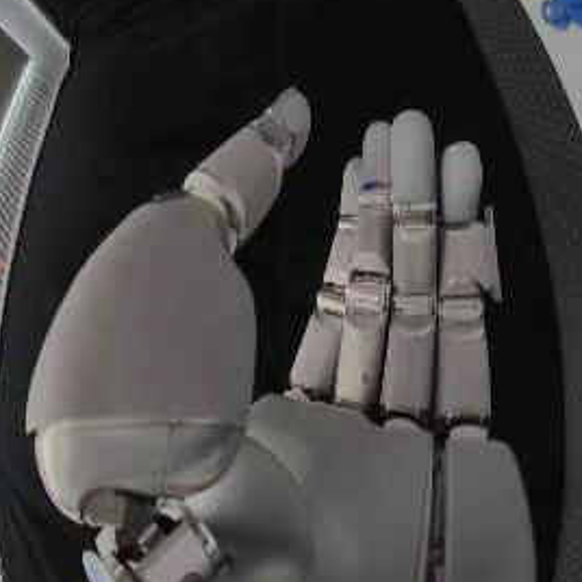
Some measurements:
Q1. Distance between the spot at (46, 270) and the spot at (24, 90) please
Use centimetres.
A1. 84.1 centimetres

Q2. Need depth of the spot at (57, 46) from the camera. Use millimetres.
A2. 1087 millimetres

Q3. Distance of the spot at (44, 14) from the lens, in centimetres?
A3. 97.1 centimetres

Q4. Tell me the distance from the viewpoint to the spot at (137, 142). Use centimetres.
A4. 90.0 centimetres

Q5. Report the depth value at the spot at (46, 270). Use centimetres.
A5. 100.8 centimetres

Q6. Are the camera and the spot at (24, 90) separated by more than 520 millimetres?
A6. yes

